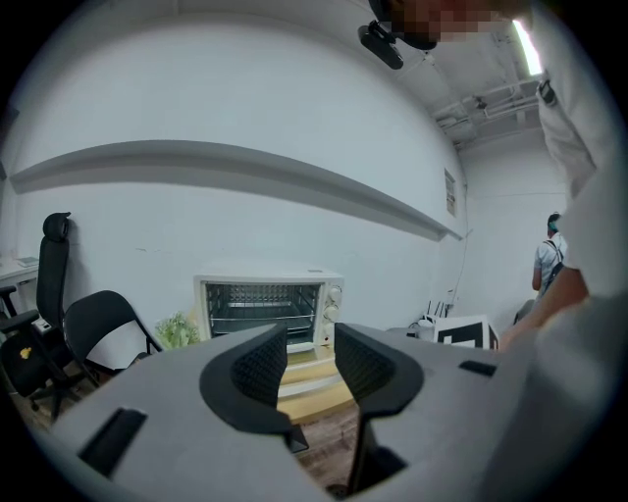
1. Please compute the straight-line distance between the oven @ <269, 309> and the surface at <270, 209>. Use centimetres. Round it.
Roughly 51 cm in a straight line.
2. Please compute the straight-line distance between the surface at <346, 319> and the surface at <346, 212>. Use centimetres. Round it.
Roughly 78 cm in a straight line.
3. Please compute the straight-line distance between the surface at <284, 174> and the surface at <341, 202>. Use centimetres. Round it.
Roughly 41 cm in a straight line.
